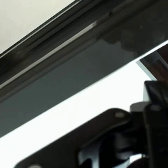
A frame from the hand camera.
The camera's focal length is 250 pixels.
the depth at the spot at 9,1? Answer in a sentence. From the viewpoint of this photo, the spot at 9,1 is 47.7 centimeters away.
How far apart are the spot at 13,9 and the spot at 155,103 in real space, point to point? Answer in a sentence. The distance separating the spot at 13,9 and the spot at 155,103 is roughly 41.9 centimeters.
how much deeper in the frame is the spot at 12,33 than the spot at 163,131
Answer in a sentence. Seen from the camera, the spot at 12,33 lies further off than the spot at 163,131 by about 41.0 centimeters.
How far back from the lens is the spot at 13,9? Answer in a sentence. The z-distance from the camera to the spot at 13,9 is 48.4 centimeters.
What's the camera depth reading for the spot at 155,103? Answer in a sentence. From the viewpoint of this photo, the spot at 155,103 is 13.1 centimeters away.
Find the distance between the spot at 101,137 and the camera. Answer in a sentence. The camera sees the spot at 101,137 at a depth of 10.5 centimeters.
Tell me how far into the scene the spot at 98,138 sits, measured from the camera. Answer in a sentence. The distance from the camera to the spot at 98,138 is 10.4 centimeters.
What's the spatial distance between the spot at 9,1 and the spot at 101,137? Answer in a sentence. In the real scene, the spot at 9,1 and the spot at 101,137 are separated by 43.5 centimeters, point to point.
